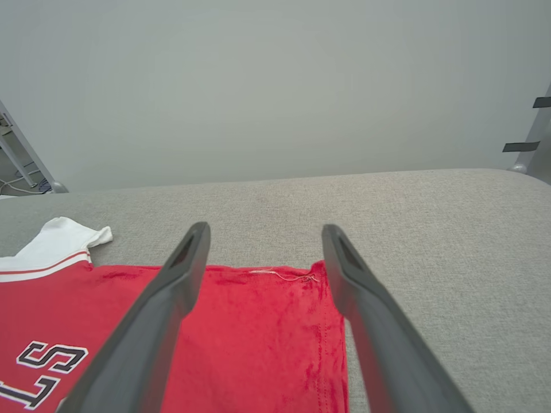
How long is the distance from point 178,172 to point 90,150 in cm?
24.0

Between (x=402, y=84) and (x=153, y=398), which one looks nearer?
(x=153, y=398)

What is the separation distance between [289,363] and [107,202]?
379 millimetres

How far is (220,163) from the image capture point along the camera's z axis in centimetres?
66.9

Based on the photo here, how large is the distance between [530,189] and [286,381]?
0.398 metres

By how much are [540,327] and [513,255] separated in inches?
3.11

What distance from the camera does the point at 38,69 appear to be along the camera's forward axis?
0.562 m

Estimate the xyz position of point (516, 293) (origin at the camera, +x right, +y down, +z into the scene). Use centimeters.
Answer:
(21.1, 7.6, 25.5)

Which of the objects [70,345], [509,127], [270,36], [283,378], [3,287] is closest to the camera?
[283,378]

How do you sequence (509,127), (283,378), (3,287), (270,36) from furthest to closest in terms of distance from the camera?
(509,127) > (270,36) > (3,287) > (283,378)

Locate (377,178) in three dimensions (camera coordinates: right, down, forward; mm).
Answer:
(151, -42, 429)

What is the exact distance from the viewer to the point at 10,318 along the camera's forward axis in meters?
0.269

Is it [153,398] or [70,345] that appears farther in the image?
[70,345]

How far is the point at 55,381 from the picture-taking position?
0.721ft

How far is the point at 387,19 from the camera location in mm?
455

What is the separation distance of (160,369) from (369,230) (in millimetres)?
296

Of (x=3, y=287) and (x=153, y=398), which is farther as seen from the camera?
(x=3, y=287)

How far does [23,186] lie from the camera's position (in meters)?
1.340

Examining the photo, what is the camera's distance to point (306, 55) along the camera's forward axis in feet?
1.641

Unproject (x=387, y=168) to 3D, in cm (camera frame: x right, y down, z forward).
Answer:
(24.3, -8.2, 63.2)

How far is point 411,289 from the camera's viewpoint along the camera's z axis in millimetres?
264

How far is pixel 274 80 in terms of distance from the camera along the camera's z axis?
533mm

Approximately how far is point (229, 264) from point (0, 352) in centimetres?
23.6
